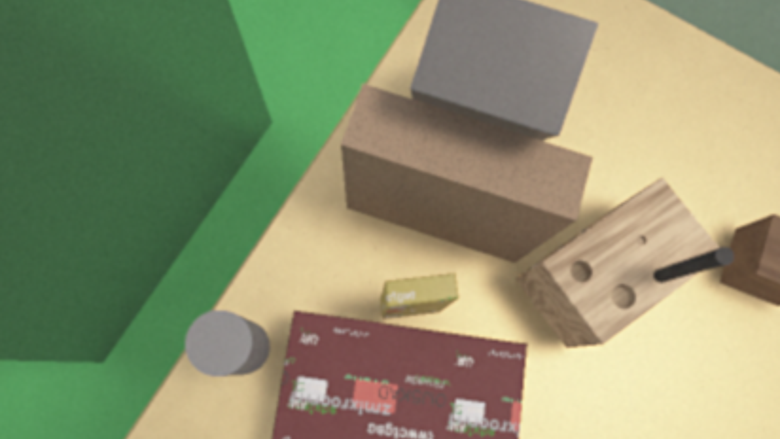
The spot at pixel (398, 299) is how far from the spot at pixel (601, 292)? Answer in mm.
Around 109 millimeters
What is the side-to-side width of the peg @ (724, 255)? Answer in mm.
Around 8 millimeters
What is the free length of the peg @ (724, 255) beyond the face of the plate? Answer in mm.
Around 60 millimeters
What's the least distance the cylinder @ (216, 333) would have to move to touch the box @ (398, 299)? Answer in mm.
Around 68 millimeters
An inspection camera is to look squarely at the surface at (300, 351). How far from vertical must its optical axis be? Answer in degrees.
Around 0°
